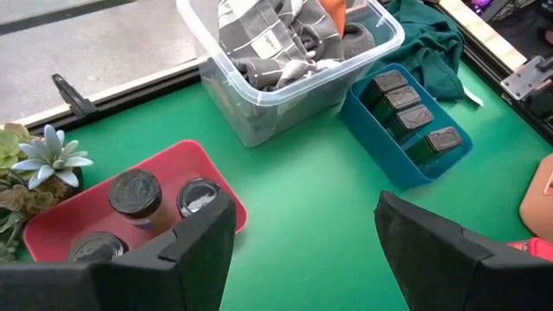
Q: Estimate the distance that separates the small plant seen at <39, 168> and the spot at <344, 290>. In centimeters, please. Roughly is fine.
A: 36 cm
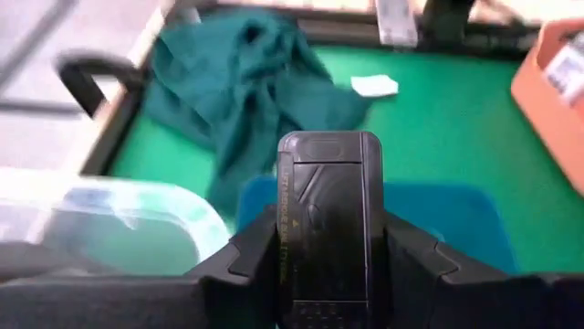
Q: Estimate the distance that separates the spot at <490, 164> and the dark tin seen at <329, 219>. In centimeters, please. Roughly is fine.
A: 31 cm
